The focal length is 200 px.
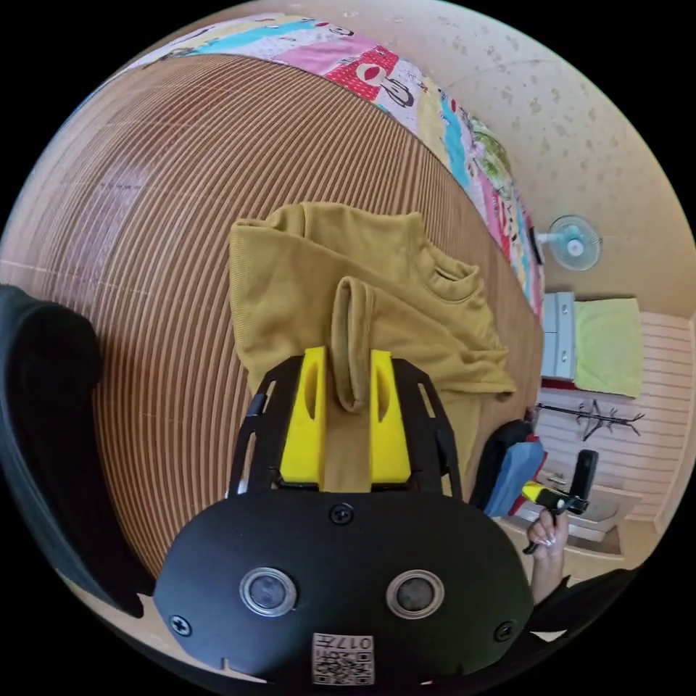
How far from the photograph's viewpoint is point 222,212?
0.426ft

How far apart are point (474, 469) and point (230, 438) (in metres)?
0.563

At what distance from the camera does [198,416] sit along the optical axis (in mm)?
139

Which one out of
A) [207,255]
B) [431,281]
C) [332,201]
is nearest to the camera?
[207,255]

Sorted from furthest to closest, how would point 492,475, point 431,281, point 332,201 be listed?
point 492,475, point 431,281, point 332,201

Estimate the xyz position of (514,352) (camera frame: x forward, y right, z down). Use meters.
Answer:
(0.548, 0.530, -0.012)

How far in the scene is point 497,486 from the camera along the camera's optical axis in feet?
1.453

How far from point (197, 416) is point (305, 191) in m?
0.235

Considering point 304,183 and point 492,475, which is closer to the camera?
point 304,183

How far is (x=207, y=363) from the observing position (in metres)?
0.143

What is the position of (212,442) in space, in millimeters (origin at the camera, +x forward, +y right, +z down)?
(146, -124, 76)

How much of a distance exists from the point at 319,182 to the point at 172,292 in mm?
179

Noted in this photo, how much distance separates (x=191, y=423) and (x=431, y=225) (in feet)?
1.306

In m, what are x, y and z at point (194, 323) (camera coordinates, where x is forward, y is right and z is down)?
(0.134, -0.127, -0.026)

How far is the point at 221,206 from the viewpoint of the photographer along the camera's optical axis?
0.128 meters

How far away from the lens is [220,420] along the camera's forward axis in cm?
15.1

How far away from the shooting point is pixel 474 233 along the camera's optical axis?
367 millimetres

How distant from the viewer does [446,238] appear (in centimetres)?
29.9

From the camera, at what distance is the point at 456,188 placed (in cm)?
32.2

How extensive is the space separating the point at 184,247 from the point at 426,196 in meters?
0.346

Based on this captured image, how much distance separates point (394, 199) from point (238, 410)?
1.023 ft

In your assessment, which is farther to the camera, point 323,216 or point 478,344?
point 478,344
